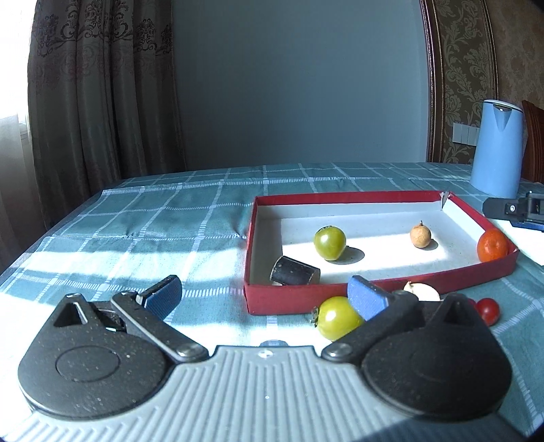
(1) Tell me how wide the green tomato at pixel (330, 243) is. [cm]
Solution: 3.5 cm
